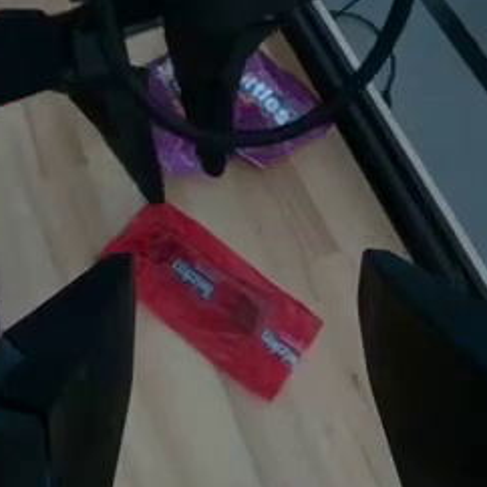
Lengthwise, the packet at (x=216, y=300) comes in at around 10.9 cm.
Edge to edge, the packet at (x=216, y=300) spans 5.1 cm.
